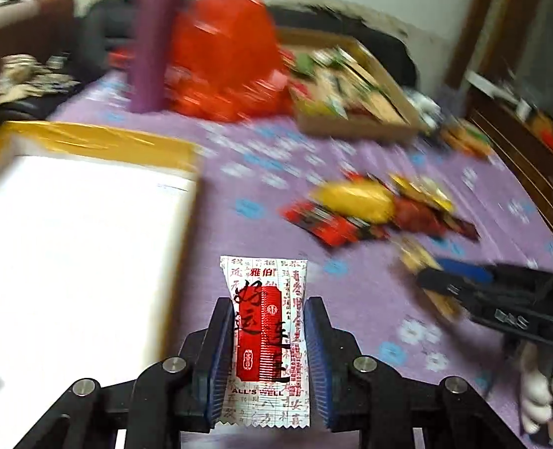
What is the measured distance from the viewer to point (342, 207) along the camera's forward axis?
11.31 inches

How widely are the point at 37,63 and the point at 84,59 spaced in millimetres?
268

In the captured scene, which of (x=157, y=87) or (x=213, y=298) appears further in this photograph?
(x=157, y=87)

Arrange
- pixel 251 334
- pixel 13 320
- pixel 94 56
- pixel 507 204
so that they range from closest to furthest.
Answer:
1. pixel 251 334
2. pixel 13 320
3. pixel 507 204
4. pixel 94 56

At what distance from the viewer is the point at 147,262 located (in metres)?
0.213

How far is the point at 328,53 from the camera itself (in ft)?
1.726

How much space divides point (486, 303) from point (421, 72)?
199.1 cm

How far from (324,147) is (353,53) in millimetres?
299

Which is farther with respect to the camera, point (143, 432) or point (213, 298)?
point (213, 298)

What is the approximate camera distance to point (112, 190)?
0.832 feet

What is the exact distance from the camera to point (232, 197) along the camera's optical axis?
29.2 cm

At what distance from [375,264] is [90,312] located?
235 mm

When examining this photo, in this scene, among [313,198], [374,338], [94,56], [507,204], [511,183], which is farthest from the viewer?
[94,56]

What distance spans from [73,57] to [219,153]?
56.63 inches

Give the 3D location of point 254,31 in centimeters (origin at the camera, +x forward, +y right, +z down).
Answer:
(35.8, -2.9, -26.3)

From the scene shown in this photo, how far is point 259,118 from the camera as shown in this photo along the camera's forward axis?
0.419m

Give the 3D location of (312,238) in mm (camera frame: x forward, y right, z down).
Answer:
(276, 32, 13)

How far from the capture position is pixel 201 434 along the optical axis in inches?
5.46

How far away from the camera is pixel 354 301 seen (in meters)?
0.234

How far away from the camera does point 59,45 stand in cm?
109.1

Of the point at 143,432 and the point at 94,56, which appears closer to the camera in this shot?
the point at 143,432

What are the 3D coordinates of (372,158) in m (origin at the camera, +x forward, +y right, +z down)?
(0.405, 0.134, -0.091)

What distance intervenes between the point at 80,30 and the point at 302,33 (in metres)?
1.284
